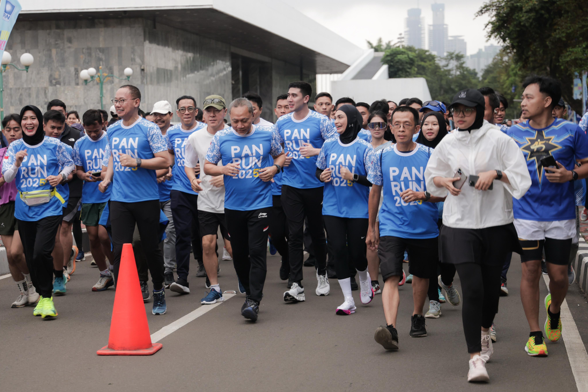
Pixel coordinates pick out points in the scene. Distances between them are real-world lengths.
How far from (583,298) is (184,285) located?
14.7 ft

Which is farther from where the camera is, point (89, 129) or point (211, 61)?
point (211, 61)

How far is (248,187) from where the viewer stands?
6.81 metres

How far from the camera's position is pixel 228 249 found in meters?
10.2

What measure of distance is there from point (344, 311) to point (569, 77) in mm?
31467

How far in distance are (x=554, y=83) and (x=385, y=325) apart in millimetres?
2465

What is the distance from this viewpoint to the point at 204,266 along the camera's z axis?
769 centimetres

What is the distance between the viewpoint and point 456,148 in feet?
16.3

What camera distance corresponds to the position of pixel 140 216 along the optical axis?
7022mm

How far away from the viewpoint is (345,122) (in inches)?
277

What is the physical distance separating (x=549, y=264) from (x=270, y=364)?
7.46 ft

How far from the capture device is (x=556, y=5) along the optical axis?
25.6 meters

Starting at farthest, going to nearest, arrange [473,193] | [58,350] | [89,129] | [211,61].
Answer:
[211,61] → [89,129] → [58,350] → [473,193]

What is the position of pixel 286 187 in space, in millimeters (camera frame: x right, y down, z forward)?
(-82, -90, 7883)

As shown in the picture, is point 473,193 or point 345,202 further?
point 345,202

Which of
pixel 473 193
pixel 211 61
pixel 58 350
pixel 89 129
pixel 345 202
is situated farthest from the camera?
pixel 211 61

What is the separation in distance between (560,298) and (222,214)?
12.3ft

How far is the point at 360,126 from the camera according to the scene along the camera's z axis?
7.10m

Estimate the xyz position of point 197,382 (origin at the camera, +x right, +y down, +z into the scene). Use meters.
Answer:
(-0.66, 1.27, 4.80)

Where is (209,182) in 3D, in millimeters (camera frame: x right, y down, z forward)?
(-930, -143, 7720)

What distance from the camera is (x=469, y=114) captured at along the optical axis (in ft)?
15.8

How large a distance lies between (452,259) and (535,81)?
163cm

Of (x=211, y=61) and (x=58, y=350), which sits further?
(x=211, y=61)
